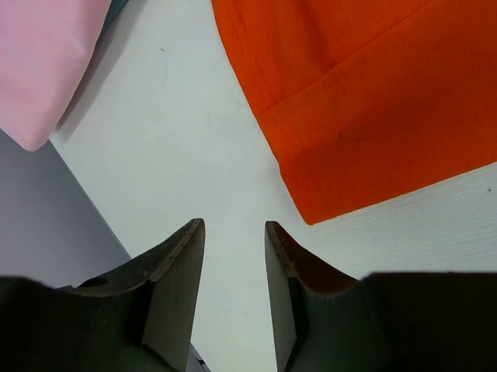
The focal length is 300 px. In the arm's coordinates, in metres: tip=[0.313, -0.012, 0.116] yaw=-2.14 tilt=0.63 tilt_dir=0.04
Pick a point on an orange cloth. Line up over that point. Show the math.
Orange cloth: pixel (371, 93)
Where the gripper would land: (284, 173)
Error right in the picture: about 0.052 m
Error up in the picture: about 0.059 m
Picture right, in the arm's axes = (cos(yaw), sin(yaw)) = (cos(-2.14), sin(-2.14)) = (-0.539, -0.842)
Picture up, in the arm's axes = (-sin(yaw), cos(yaw)) = (0.842, -0.539)
Move = error right * picture right + error up * picture up = 0.052 * (-0.539, -0.842) + 0.059 * (0.842, -0.539) = (0.022, -0.076) m
Goal = tip + move = (0.313, -0.012) + (0.022, -0.076) = (0.335, -0.088) m
Length of the move = sqrt(0.022^2 + (-0.076)^2) = 0.079 m
Already lined up (within 0.02 m)? 0.079 >= 0.02, so no
